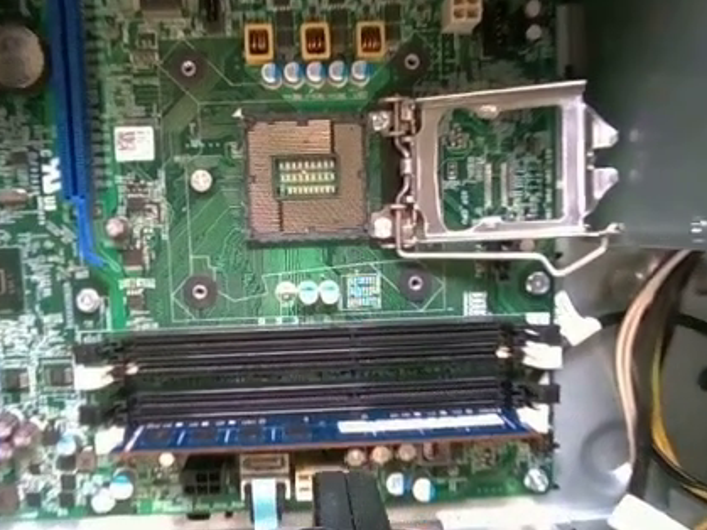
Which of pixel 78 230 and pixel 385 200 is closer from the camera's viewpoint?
pixel 78 230

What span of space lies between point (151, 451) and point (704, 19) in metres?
0.193

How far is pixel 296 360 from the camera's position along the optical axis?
0.229m

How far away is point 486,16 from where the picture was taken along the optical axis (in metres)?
0.234

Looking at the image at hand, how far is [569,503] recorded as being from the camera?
0.258 metres

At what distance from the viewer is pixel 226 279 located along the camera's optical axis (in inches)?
9.04

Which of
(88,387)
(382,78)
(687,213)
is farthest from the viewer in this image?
(382,78)

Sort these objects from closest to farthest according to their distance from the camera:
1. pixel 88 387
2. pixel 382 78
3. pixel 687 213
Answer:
pixel 687 213 < pixel 88 387 < pixel 382 78

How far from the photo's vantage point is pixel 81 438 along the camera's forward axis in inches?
8.93

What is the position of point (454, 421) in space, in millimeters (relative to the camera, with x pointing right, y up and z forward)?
(33, -52, 221)

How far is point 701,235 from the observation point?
17.5 cm

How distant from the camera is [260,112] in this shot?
22.8 cm

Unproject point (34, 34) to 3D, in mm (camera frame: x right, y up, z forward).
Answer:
(-104, 75, 214)

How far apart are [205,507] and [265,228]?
10.3 cm

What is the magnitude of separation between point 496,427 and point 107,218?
0.148 meters

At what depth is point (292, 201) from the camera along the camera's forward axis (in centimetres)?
23.0

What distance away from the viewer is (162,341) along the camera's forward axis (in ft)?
0.734

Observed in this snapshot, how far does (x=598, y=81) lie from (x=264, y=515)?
7.12 inches

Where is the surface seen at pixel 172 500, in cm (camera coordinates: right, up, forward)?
(-6.5, -8.5, 23.2)

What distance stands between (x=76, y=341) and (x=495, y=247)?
148mm

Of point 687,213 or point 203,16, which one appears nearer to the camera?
point 687,213

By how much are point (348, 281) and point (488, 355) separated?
0.181ft

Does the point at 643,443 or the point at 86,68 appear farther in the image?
the point at 643,443
